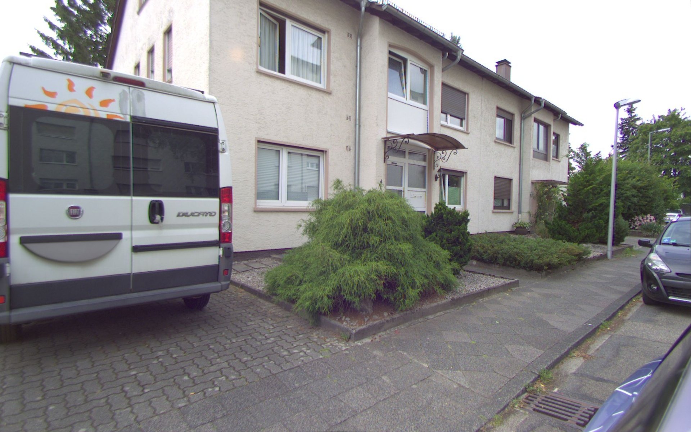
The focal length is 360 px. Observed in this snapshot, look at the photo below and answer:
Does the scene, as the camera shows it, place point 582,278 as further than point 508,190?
No

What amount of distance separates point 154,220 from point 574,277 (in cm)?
798

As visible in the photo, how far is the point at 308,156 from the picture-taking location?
1046cm

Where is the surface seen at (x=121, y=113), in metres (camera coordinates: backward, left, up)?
(-3.32, 2.04, 0.88)

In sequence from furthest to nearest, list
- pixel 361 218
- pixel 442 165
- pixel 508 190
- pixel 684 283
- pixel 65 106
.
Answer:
pixel 508 190, pixel 442 165, pixel 684 283, pixel 361 218, pixel 65 106

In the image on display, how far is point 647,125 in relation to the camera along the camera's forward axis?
37247 mm

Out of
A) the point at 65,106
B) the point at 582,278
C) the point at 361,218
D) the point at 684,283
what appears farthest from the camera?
the point at 582,278

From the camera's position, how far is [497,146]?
1442 cm

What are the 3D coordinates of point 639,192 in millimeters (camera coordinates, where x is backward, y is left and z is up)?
(-20241, -16905, 1073)

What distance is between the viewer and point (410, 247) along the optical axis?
4.85 m

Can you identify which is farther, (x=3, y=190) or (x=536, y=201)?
(x=536, y=201)

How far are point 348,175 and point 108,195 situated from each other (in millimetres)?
6312

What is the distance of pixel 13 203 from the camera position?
9.23ft

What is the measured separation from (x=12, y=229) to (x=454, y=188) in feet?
39.6

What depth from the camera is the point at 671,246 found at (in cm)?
581

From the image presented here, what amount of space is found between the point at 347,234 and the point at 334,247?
278mm

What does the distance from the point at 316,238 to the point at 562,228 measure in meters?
11.4

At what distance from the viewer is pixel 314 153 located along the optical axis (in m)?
8.48

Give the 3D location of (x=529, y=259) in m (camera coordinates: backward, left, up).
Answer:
(-7.53, -3.97, -0.97)

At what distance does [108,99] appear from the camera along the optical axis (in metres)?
3.26

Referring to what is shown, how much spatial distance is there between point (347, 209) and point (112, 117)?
2681mm

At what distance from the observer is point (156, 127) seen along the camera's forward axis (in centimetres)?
349

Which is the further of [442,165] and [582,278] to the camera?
[442,165]
